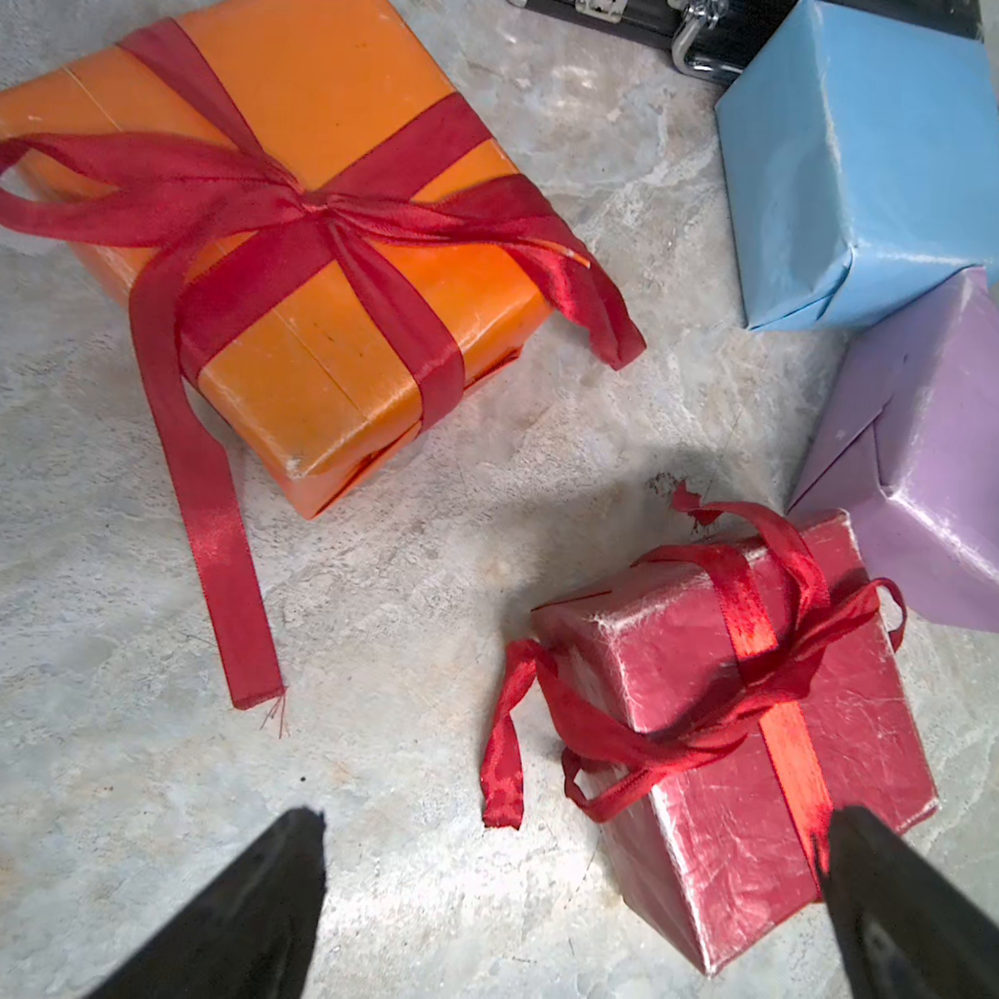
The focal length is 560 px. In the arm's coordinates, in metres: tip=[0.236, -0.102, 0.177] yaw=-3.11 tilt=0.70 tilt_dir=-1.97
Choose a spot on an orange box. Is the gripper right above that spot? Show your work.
Orange box: at (326, 71)
Where the gripper would land: (450, 688)
Gap right in the image ≈ -0.058 m
Gap up in the image ≈ 0.206 m
Image right, in the arm's axes = (cos(yaw), sin(yaw)) = (cos(-3.11), sin(-3.11)) = (-1.000, -0.032)
Image up, in the arm's axes = (-sin(yaw), cos(yaw)) = (0.032, -1.000)
Move = gap right × image right + gap up × image up = -0.058 × (-1.000, -0.032) + 0.206 × (0.032, -1.000) = (0.065, -0.204) m
New position = tip + move = (0.236, -0.102) + (0.065, -0.204) = (0.301, -0.306) m
Distance to move = √(0.065² + (-0.204)²) = 0.214 m
Lined up (within 0.02 m)? 0.214 ≥ 0.02, so no
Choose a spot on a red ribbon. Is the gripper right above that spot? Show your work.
Red ribbon: at (198, 192)
Where the gripper would land: (450, 688)
Gap right in the image ≈ -0.089 m
Gap up in the image ≈ 0.150 m
Image right, in the arm's axes = (cos(yaw), sin(yaw)) = (cos(-3.11), sin(-3.11)) = (-1.000, -0.032)
Image up, in the arm's axes = (-sin(yaw), cos(yaw)) = (0.032, -1.000)
Move = gap right × image right + gap up × image up = -0.089 × (-1.000, -0.032) + 0.150 × (0.032, -1.000) = (0.094, -0.147) m
New position = tip + move = (0.236, -0.102) + (0.094, -0.147) = (0.330, -0.249) m
Distance to move = √(0.094² + (-0.147)²) = 0.174 m
Lined up (within 0.02 m)? 0.174 ≥ 0.02, so no
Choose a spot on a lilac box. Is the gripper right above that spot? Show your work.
Lilac box: at (964, 442)
Where the gripper would land: (450, 688)
Gap right in the image ≈ 0.234 m
Gap up in the image ≈ 0.107 m
Image right, in the arm's axes = (cos(yaw), sin(yaw)) = (cos(-3.11), sin(-3.11)) = (-1.000, -0.032)
Image up, in the arm's axes = (-sin(yaw), cos(yaw)) = (0.032, -1.000)
Move = gap right × image right + gap up × image up = 0.234 × (-1.000, -0.032) + 0.107 × (0.032, -1.000) = (-0.231, -0.114) m
New position = tip + move = (0.236, -0.102) + (-0.231, -0.114) = (0.005, -0.216) m
Distance to move = √((-0.231)² + (-0.114)²) = 0.258 m
Lined up (within 0.02 m)? 0.258 ≥ 0.02, so no
